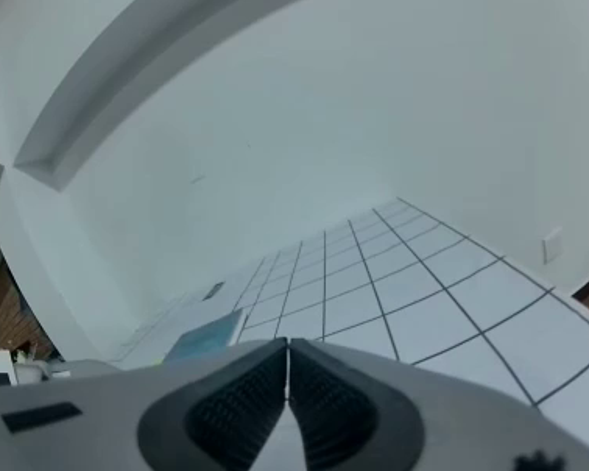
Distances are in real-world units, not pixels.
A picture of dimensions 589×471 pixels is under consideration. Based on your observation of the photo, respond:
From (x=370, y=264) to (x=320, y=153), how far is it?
0.330m

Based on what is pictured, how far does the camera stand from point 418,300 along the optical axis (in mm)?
210

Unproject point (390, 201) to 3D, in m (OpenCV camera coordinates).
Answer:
(0.232, -0.079, 0.543)

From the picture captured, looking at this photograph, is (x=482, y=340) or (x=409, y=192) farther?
(x=409, y=192)

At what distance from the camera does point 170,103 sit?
21.58 inches

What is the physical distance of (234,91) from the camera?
20.61 inches

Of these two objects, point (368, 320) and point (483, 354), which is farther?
point (368, 320)

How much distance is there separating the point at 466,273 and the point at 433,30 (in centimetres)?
61.7

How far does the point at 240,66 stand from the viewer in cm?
50.3

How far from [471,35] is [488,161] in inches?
13.46

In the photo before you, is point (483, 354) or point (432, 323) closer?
point (483, 354)

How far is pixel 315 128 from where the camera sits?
0.531 metres

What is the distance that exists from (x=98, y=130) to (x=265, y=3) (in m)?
0.641

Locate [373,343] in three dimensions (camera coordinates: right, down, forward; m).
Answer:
(0.069, 0.096, 0.193)

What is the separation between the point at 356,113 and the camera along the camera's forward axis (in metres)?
0.509

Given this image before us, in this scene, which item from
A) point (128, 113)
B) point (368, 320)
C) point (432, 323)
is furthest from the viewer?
point (128, 113)

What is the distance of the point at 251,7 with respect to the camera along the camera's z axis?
44.9 cm

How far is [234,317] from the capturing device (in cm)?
38.1

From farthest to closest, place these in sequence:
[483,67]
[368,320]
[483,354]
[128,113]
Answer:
[128,113] > [483,67] > [368,320] > [483,354]

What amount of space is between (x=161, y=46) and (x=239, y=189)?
0.490 m

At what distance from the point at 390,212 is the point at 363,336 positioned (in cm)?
32.8

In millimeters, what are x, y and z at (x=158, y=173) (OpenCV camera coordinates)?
(-398, -176, 613)

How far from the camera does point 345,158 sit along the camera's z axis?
544 millimetres
